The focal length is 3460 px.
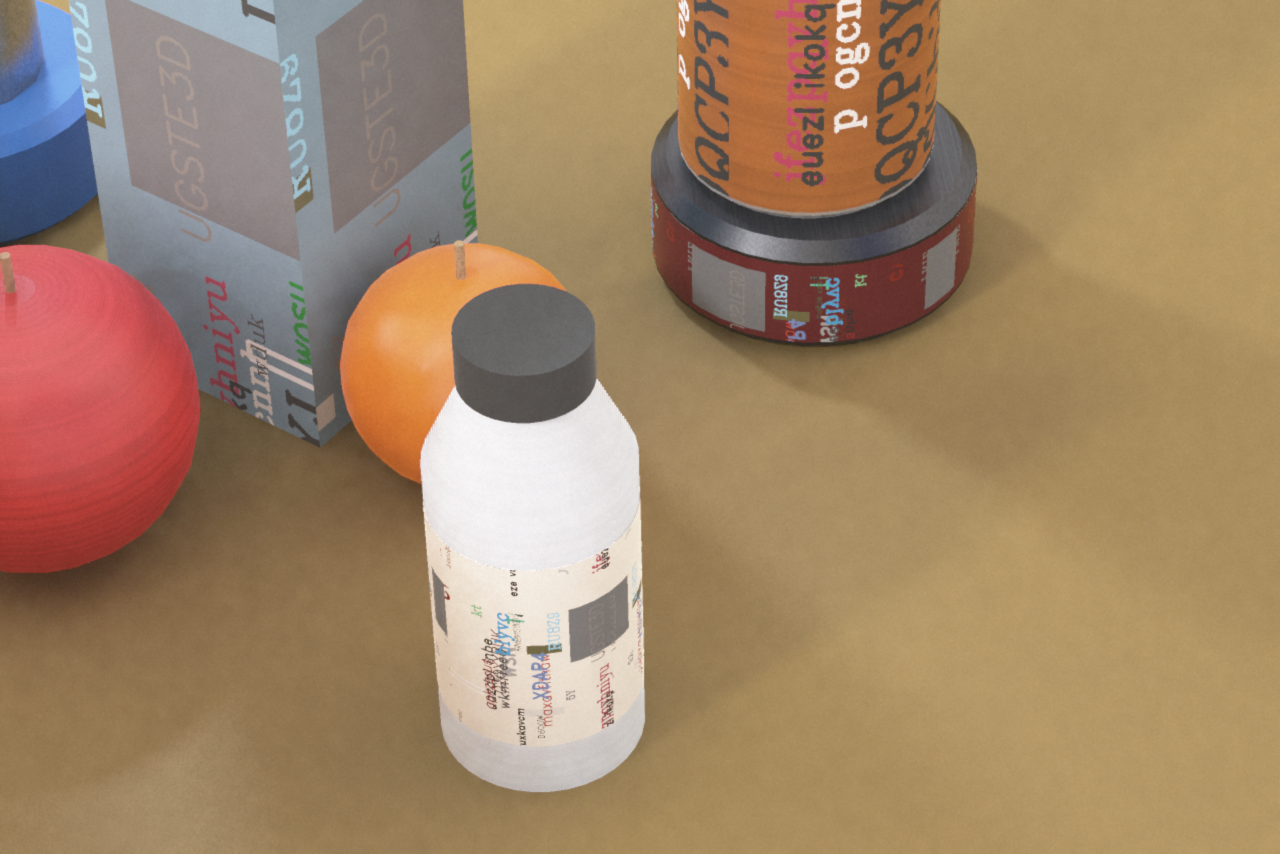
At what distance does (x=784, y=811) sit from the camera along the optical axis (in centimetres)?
77.3

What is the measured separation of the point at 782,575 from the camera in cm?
83.0

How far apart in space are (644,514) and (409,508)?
58 millimetres

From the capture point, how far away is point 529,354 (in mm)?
713

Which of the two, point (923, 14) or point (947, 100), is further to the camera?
point (947, 100)

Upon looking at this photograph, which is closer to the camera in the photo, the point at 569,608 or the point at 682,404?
the point at 569,608

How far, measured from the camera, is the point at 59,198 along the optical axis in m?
0.93

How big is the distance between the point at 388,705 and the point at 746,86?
0.18 meters

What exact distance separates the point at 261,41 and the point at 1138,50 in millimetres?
306

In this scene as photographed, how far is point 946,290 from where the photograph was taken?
2.943 ft

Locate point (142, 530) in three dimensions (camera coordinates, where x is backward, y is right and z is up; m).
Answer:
(-0.821, -0.118, -0.025)

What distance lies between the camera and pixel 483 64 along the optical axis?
0.99 metres

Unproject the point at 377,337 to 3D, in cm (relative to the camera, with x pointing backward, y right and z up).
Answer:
(-82.4, -6.3, 2.1)

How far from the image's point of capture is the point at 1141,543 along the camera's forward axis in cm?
83.6

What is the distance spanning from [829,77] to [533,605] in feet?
0.57

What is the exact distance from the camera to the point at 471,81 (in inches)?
38.72

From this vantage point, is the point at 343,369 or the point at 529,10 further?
the point at 529,10
